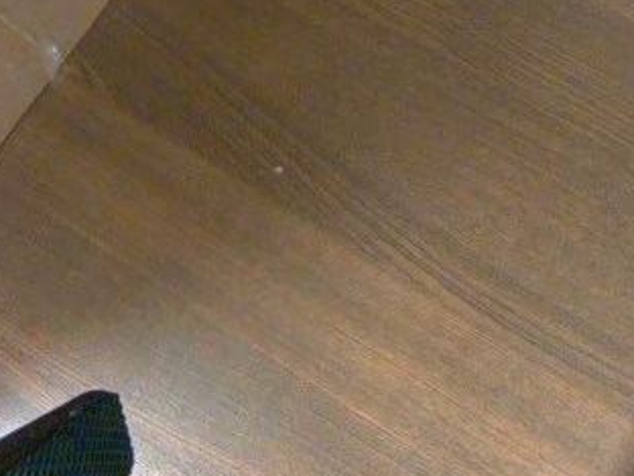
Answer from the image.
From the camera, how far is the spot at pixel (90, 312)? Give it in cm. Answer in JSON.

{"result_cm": 54.3}

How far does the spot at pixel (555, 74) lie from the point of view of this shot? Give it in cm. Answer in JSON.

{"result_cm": 50.3}

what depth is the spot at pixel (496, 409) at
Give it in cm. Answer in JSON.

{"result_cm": 47.3}

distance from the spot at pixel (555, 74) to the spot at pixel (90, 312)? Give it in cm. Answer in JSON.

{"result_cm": 40.6}

